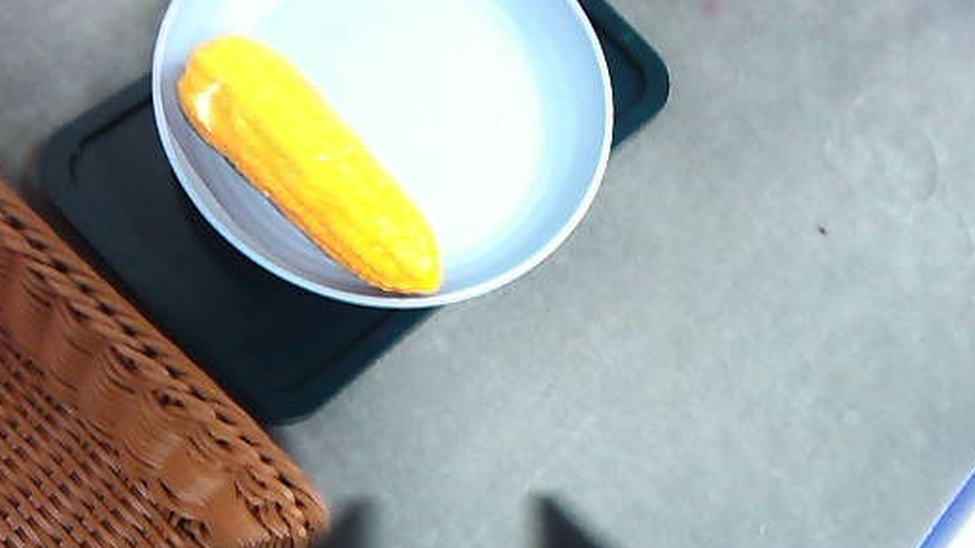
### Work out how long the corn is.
13.5 centimeters

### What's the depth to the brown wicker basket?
31.8 centimeters

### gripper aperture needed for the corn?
4.2 centimeters

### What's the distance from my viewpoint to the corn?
33.8 centimeters

